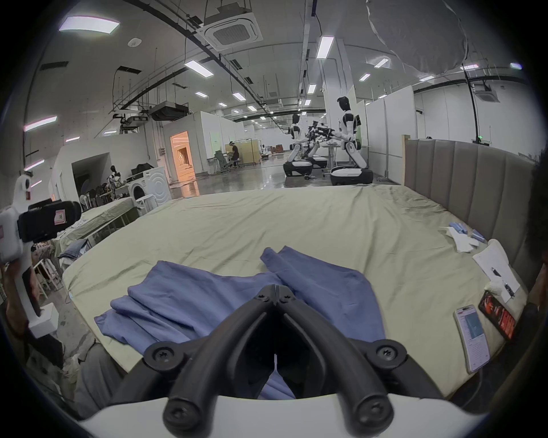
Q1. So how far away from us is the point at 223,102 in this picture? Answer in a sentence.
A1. From where the picture was taken, the point at 223,102 is about 699.0 cm away.

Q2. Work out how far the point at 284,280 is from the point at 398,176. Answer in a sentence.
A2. The estimated distance from the point at 398,176 to the point at 284,280 is 328.8 cm.

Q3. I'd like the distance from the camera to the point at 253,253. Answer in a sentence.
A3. From the lens, the point at 253,253 is about 44.7 cm away.

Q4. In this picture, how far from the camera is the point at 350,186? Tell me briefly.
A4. The depth of the point at 350,186 is 100.7 cm.

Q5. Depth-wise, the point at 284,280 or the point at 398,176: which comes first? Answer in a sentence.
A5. In the depth comparison of the point at 284,280 and the point at 398,176, the closer one is the point at 284,280.

